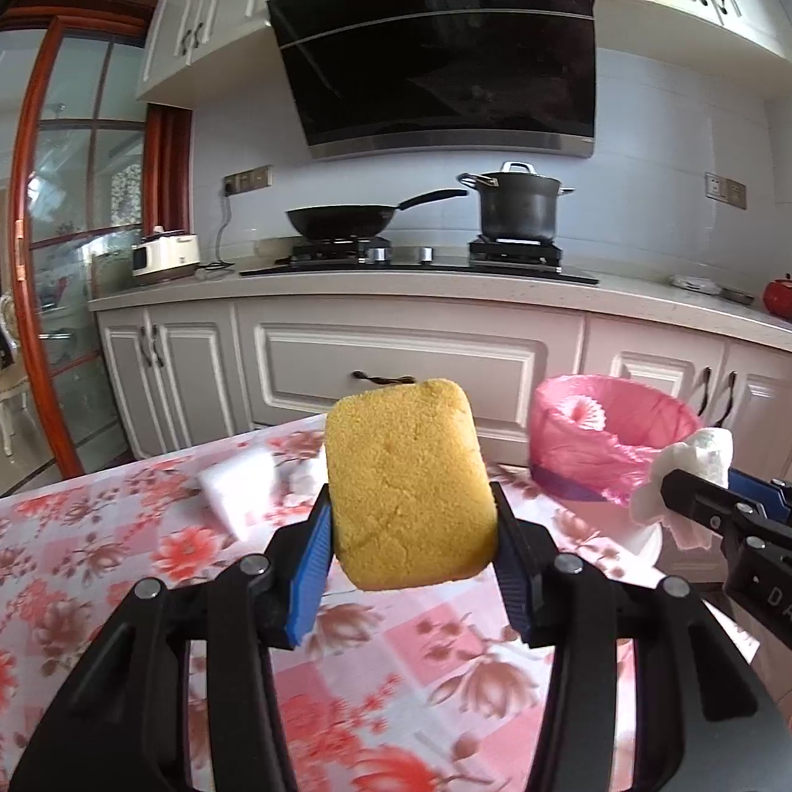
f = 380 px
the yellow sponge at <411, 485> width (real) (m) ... 0.047
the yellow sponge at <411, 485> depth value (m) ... 0.106
